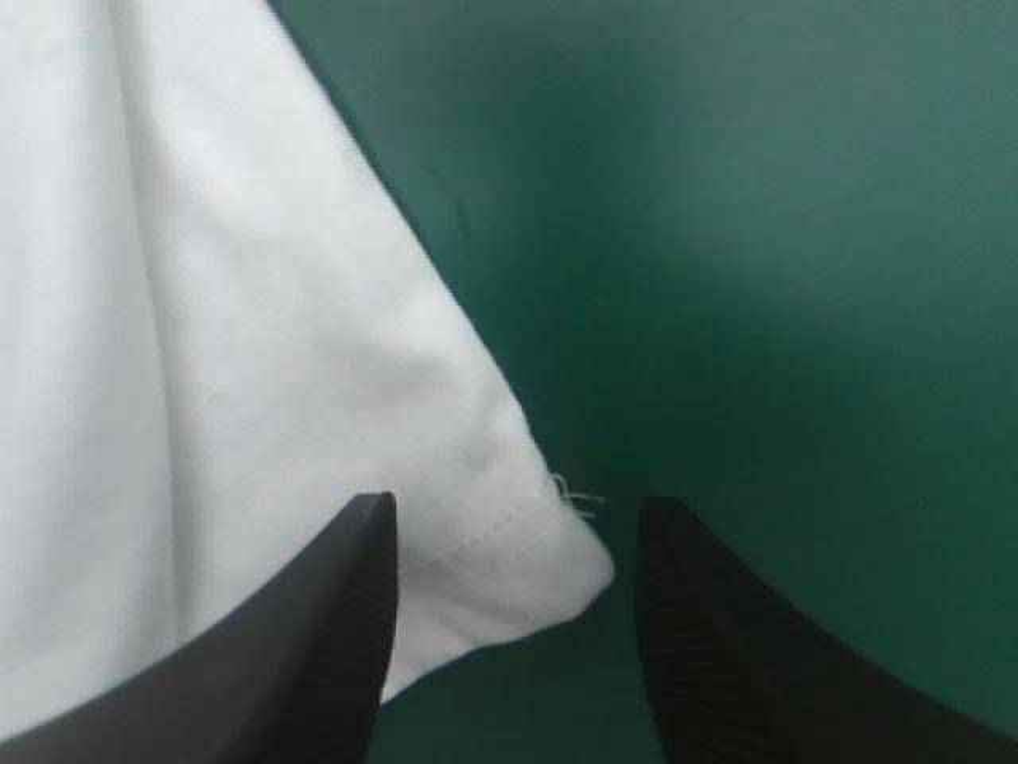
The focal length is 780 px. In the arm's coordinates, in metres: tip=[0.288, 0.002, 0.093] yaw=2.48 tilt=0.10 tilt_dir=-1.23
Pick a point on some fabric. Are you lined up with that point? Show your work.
Fabric: pixel (239, 350)
Spot straight below the gripper: (519, 528)
Offset right in the image ≈ -0.046 m
Offset up in the image ≈ 0.027 m
Image right, in the arm's axes = (cos(yaw), sin(yaw)) = (cos(2.48), sin(2.48)) = (-0.789, 0.614)
Image up, in the arm's axes = (-sin(yaw), cos(yaw)) = (-0.614, -0.789)
Move = offset right * image right + offset up * image up = -0.046 * (-0.789, 0.614) + 0.027 * (-0.614, -0.789) = (0.020, -0.050) m
Goal = tip + move = (0.288, 0.002) + (0.020, -0.050) = (0.308, -0.048) m
Length of the move = sqrt(0.020^2 + (-0.050)^2) = 0.054 m
Lined up (within 0.02 m)? 0.054 >= 0.02, so no
